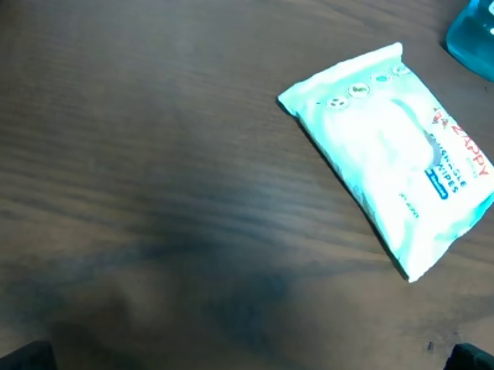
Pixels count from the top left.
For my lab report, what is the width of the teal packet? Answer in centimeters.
6 cm

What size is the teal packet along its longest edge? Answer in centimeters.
12 cm

